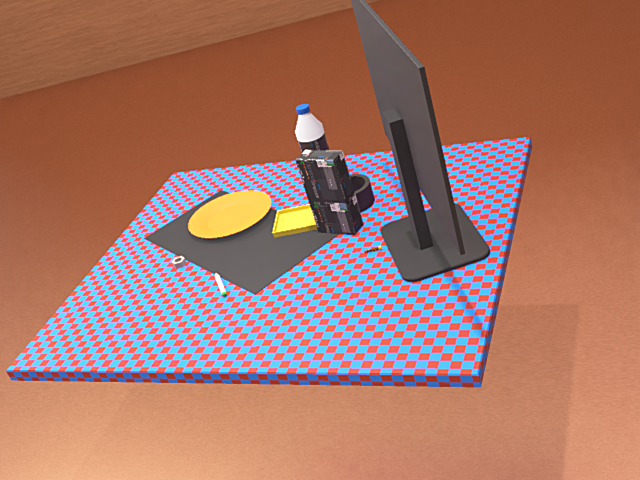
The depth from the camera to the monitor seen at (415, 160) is 1.49 metres.
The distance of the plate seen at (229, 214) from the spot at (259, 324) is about 0.45 metres.
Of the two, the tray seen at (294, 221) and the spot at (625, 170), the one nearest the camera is the tray seen at (294, 221).
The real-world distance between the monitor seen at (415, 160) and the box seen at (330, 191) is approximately 0.25 metres.
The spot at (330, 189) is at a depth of 1.68 metres.
